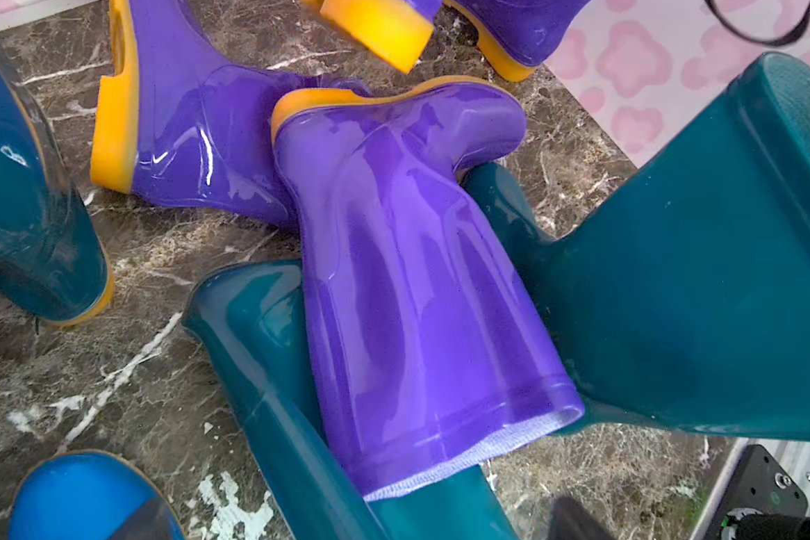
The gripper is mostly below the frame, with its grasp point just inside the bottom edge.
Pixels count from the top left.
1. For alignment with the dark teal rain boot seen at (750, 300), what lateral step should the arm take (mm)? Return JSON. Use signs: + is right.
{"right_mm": 184}
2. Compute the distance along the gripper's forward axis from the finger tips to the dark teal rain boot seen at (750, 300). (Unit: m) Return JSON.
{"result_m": 0.123}
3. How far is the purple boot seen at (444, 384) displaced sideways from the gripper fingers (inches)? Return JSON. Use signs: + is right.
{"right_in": 1.9}
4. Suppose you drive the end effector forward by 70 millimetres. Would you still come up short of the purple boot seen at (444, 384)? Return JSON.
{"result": true}
